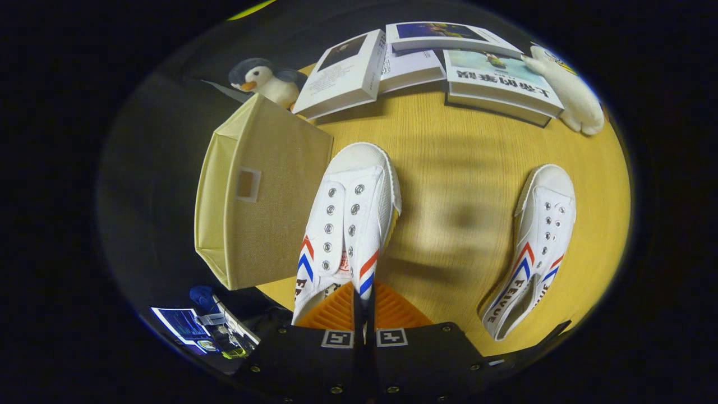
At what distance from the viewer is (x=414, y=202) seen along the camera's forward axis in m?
0.282

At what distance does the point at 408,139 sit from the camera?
0.994 ft

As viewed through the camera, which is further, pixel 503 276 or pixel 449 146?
pixel 449 146

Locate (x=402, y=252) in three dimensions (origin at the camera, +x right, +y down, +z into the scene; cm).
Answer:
(6.0, 8.8, 27.2)

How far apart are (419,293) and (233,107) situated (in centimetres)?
120.7

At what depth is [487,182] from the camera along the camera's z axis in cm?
23.8

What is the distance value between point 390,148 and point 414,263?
22.9 centimetres

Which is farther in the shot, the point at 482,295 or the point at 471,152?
the point at 471,152

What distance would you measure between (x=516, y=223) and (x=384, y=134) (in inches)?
11.43

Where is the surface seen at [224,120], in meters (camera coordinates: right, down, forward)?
(-0.739, -0.511, 0.627)

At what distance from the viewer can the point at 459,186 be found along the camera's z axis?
25.8 cm

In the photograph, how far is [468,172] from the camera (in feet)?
0.833

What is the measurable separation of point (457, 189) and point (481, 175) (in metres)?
0.050

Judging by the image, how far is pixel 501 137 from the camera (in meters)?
0.227

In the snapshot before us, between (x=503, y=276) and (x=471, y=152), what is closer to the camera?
(x=503, y=276)

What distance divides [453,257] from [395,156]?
21.6cm

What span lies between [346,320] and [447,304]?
0.226m

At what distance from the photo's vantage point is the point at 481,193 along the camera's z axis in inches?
9.48

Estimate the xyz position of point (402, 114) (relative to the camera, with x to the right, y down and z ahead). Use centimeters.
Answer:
(7.5, -20.2, 30.9)

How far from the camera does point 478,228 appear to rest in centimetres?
23.4

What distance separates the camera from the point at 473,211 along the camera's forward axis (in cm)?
24.3
